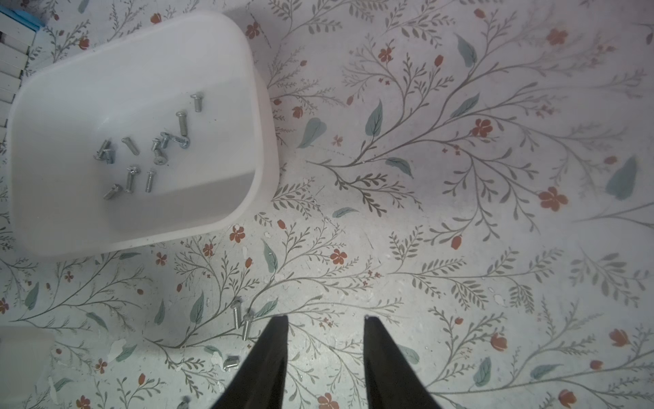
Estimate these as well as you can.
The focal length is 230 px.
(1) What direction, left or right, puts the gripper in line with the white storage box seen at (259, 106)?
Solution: Left
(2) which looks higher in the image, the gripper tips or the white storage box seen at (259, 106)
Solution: The white storage box seen at (259, 106)
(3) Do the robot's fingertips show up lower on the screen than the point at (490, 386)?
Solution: No
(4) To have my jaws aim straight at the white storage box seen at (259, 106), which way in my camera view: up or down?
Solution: Up
